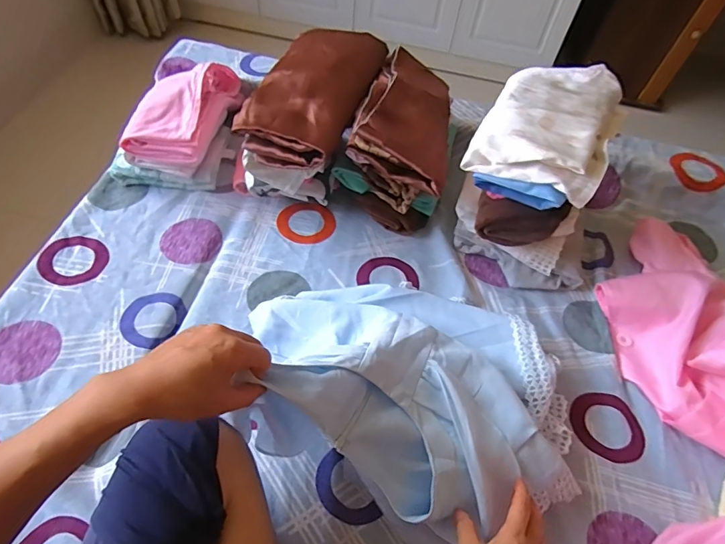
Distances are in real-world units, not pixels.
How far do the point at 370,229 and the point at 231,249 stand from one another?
0.227 m

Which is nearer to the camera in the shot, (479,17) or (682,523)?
(682,523)

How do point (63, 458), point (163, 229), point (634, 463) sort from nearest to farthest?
point (63, 458) < point (634, 463) < point (163, 229)

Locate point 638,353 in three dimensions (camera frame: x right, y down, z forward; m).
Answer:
(0.393, 0.119, 0.644)

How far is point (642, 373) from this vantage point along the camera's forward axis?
62.6 centimetres

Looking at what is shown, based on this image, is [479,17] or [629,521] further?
[479,17]

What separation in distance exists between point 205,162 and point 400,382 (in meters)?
0.523

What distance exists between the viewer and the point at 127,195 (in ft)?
2.486

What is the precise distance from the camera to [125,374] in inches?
12.00

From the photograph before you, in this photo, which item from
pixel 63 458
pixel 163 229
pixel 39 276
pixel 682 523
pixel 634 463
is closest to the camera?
pixel 63 458

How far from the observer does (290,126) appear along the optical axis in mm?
624

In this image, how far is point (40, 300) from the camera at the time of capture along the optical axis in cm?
62.5

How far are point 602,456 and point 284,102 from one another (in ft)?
2.083

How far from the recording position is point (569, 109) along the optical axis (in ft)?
2.043

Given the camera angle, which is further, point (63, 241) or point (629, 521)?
point (63, 241)

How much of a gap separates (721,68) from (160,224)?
2.120 m

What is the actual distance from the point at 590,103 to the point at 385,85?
28.1cm

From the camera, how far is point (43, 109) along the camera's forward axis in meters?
1.505

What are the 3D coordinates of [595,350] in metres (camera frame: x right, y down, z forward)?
(0.335, 0.116, 0.649)

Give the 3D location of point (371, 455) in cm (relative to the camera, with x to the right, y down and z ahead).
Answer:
(0.8, 18.2, 43.2)

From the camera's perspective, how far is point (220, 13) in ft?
5.542

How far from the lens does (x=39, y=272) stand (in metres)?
0.649

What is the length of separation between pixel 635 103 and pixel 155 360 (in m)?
1.824
